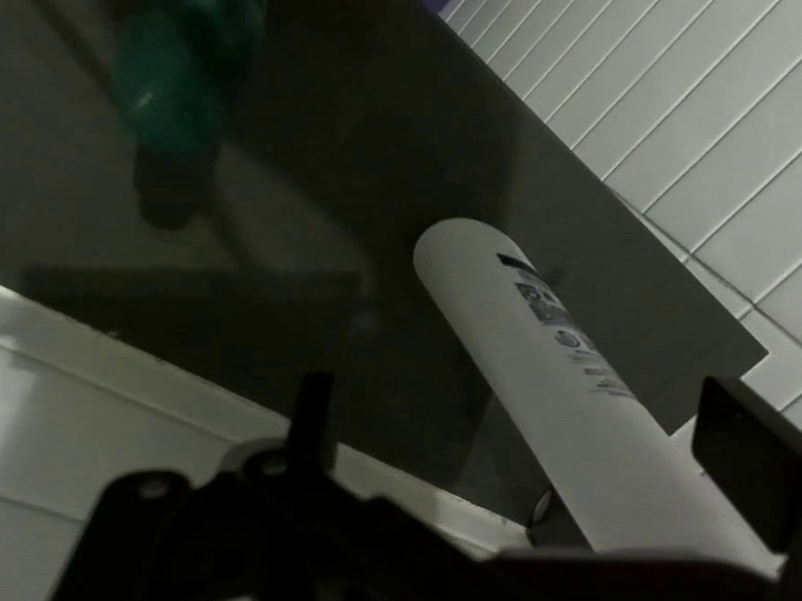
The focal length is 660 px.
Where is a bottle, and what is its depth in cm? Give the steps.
Location: (540, 360)
Edges: (535, 457), (624, 382)
Size in the image = sqrt((624 - 535)**2 + (457 - 382)**2) = 116 px
Real size ~ 4.4 cm
Distance = focal length * real size / size in the image = 660 * 4.4 / 116 = 25.0 cm
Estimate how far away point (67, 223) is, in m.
0.294
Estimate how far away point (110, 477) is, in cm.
27.5
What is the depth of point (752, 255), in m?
0.498
